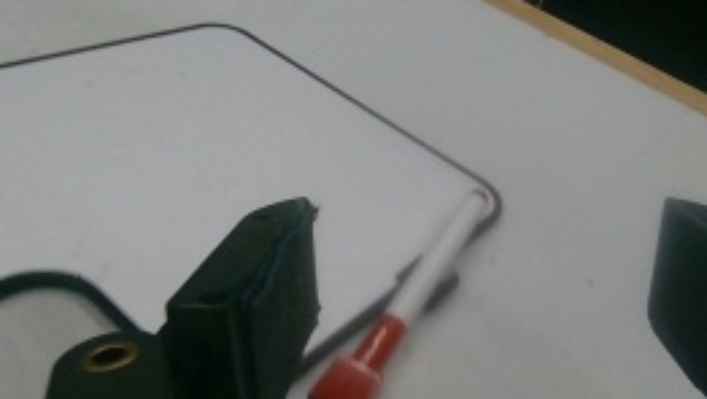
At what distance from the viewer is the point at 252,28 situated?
0.37 m

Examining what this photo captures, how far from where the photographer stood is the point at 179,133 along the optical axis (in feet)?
0.87

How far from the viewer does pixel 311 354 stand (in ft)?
0.61

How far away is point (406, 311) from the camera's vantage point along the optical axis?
0.667ft

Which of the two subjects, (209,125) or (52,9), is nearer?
(209,125)

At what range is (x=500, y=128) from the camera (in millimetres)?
323

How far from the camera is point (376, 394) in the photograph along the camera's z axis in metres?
0.18

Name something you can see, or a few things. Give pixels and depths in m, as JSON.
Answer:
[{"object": "marker", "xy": [408, 305], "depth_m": 0.205}, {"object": "whiteboard", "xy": [163, 144], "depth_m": 0.259}]

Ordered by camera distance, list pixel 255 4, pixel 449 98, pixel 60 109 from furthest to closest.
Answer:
pixel 255 4 → pixel 449 98 → pixel 60 109

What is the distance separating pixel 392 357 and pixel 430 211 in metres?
0.08

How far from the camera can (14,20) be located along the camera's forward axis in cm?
32.6

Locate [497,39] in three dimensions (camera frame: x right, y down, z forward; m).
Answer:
(0.105, -0.116, 0.418)

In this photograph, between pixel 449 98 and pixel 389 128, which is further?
pixel 449 98

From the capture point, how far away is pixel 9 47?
0.31m

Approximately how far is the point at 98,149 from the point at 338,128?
0.337 feet

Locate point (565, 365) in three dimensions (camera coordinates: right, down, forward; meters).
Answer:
(0.076, 0.060, 0.200)

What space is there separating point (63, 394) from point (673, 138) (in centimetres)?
37.1
